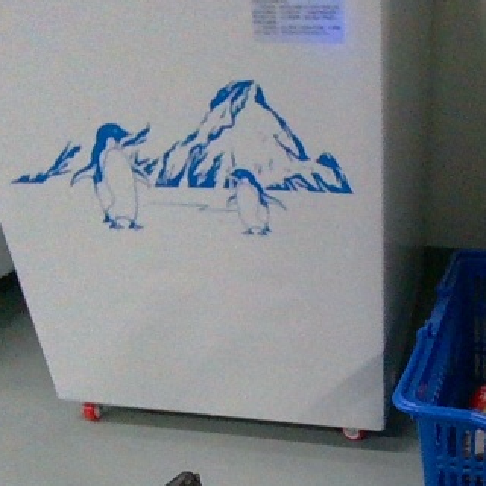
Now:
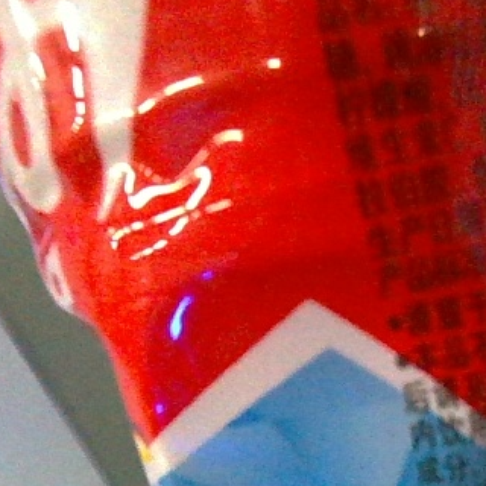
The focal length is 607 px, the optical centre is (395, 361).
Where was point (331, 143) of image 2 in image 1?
out of view
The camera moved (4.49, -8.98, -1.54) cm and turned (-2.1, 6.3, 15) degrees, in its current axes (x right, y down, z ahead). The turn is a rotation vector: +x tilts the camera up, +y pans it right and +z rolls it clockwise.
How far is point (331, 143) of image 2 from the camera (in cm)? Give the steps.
Same point in image 1: out of view, so can't triangulate
Estimated depth ≈ 5.3 cm
